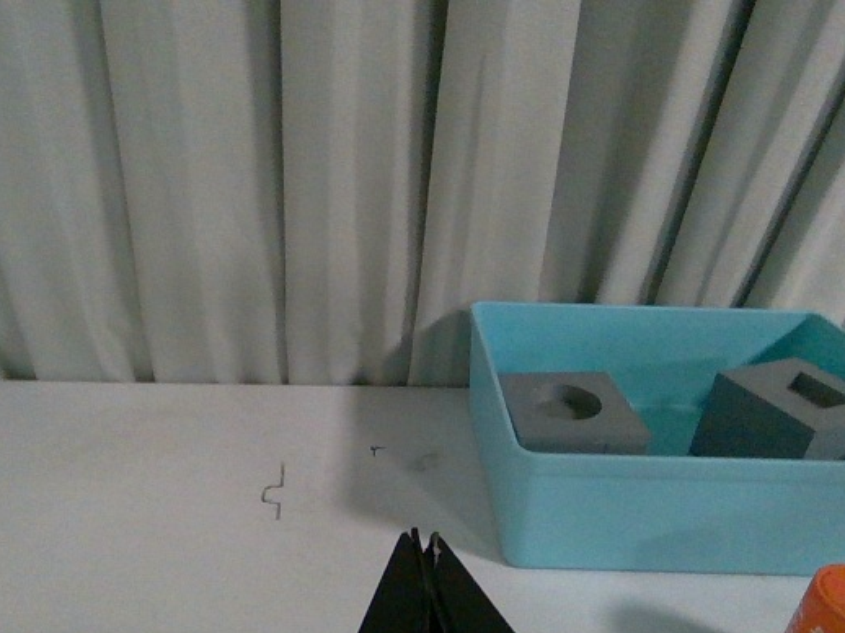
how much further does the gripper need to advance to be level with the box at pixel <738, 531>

Approximately 0.243 m.

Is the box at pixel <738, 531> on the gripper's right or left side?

Right.

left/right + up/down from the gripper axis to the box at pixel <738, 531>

0.244 m to the right, 0.213 m down.

